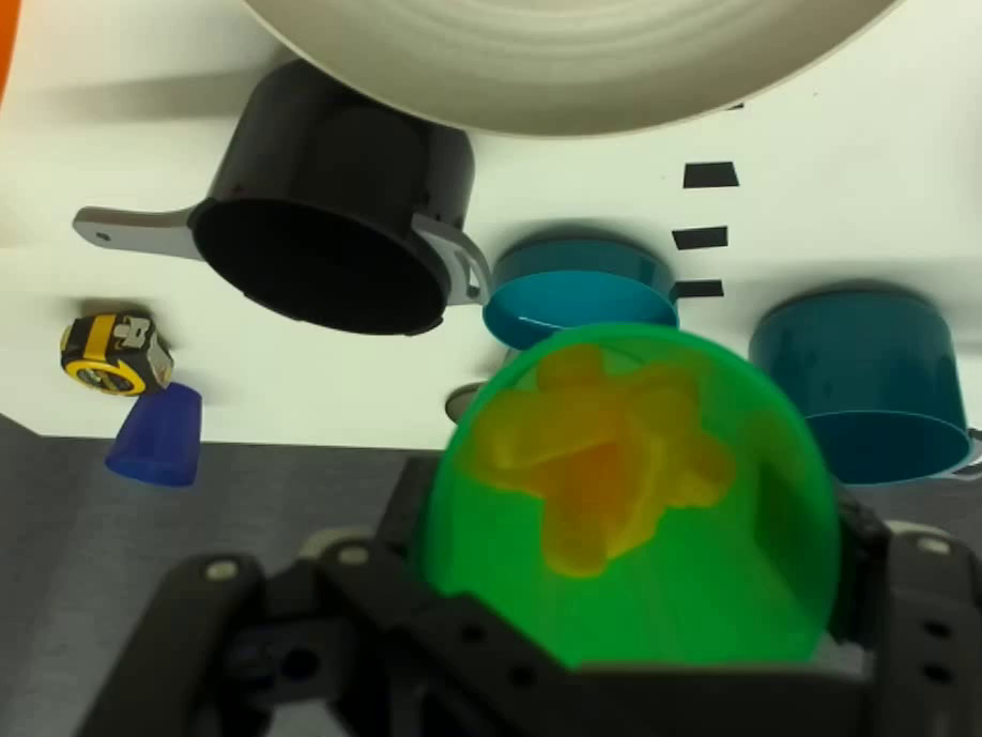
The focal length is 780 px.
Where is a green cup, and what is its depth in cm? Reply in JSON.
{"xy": [679, 567], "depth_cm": 16.1}
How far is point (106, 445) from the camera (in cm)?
116.1
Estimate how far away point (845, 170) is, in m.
0.358
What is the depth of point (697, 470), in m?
0.161
